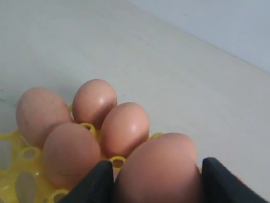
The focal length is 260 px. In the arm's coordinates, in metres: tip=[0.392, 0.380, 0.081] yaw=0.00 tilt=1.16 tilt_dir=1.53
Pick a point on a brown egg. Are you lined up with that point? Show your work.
Brown egg: at (156, 192)
Going straight down, the gripper lands at: (156, 179)
Error right in the image: about -0.002 m
Error up in the image: about -0.016 m
Image right, in the arm's axes = (cos(yaw), sin(yaw)) = (cos(0.00), sin(0.00)) = (1.000, 0.000)
Image up, in the arm's axes = (-sin(yaw), cos(yaw)) = (0.000, 1.000)
Move = error right * image right + error up * image up = -0.002 * (1.000, 0.000) + (-0.016) * (0.000, 1.000) = (-0.002, -0.016) m
Target = tip + move = (0.392, 0.380) + (-0.002, -0.016) = (0.390, 0.364) m
Length of the move = sqrt((-0.002)^2 + (-0.016)^2) = 0.016 m
Lined up (within 0.02 m)? 0.016 < 0.02, so yes
